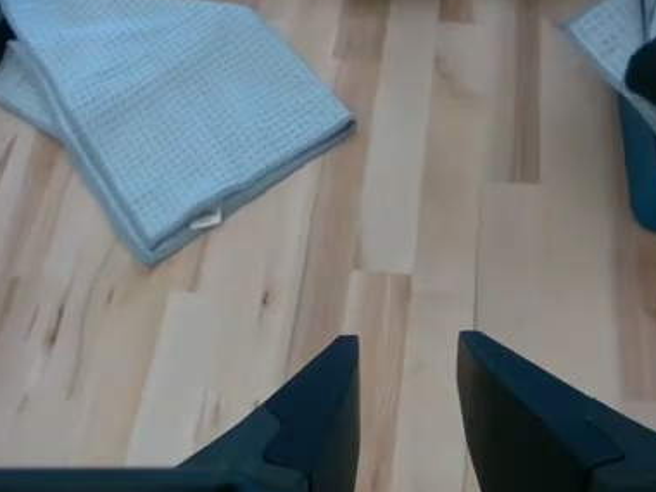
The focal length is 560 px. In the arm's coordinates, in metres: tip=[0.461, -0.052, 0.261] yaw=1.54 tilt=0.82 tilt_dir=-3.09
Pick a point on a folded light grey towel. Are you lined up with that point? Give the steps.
Folded light grey towel: pixel (168, 109)
Where the gripper would land if lowered straight down: (409, 485)
Gap right in the image ≈ -0.190 m
Gap up in the image ≈ 0.296 m
Image right, in the arm's axes = (cos(yaw), sin(yaw)) = (cos(1.54), sin(1.54)) = (0.031, 1.000)
Image up, in the arm's axes = (-sin(yaw), cos(yaw)) = (-1.000, 0.031)
Move = gap right * image right + gap up * image up = -0.190 * (0.031, 1.000) + 0.296 * (-1.000, 0.031) = (-0.302, -0.181) m
Target = tip + move = (0.461, -0.052) + (-0.302, -0.181) = (0.159, -0.233) m
Distance to move = sqrt((-0.302)^2 + (-0.181)^2) = 0.352 m
Lined up (within 0.02 m)? 0.352 >= 0.02, so no
